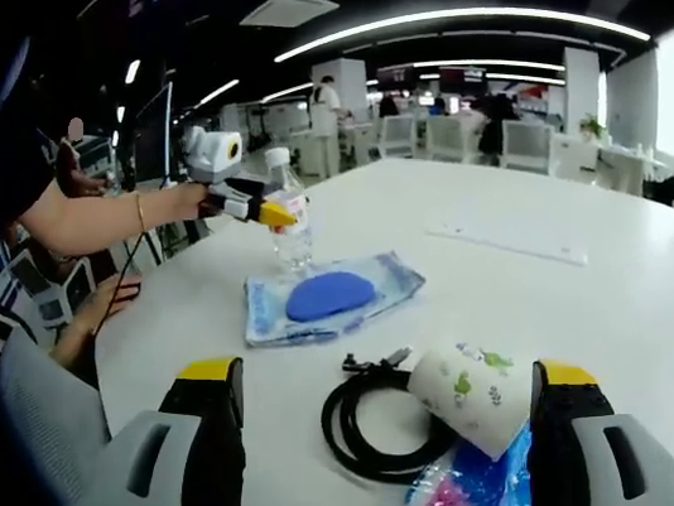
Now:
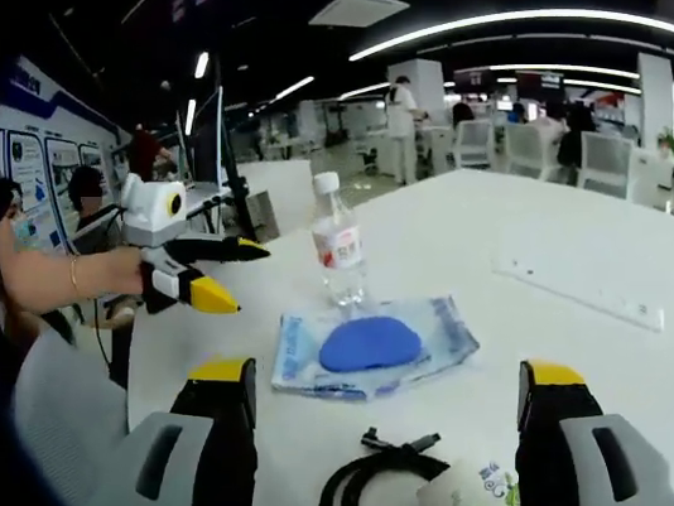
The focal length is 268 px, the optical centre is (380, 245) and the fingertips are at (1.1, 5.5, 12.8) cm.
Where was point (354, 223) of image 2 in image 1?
[301, 193]
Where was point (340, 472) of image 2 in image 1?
[331, 397]
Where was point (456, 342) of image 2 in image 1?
[404, 282]
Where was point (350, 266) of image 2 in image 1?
[298, 233]
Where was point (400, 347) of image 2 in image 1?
[357, 293]
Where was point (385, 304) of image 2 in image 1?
[336, 263]
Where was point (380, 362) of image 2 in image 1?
[341, 307]
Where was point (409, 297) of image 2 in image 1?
[355, 255]
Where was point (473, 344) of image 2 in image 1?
[420, 280]
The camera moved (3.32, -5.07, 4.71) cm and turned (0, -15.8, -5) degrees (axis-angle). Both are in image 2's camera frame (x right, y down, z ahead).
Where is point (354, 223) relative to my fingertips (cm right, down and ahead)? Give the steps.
Same point in image 1: (301, 193)
Lens distortion: too large to triangulate
Estimated depth: about 32.7 cm
Right of the camera: about -3.3 cm
Down from the camera: about -2.6 cm
Offset = (right, down, depth) - fingertips = (-3.3, -2.6, 32.7) - (1.1, 5.5, 12.8) = (-4.4, -8.1, 19.9) cm
Between the fingers? no
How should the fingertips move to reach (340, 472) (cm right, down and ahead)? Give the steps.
Same point in image 1: (331, 397)
Lens distortion: too large to triangulate
Estimated depth: about 14.8 cm
Right of the camera: about -3.1 cm
Down from the camera: about 17.5 cm
Offset = (right, down, depth) - fingertips = (-3.1, 17.5, 14.8) - (1.1, 5.5, 12.8) = (-4.2, 12.0, 2.0) cm
Between the fingers? no
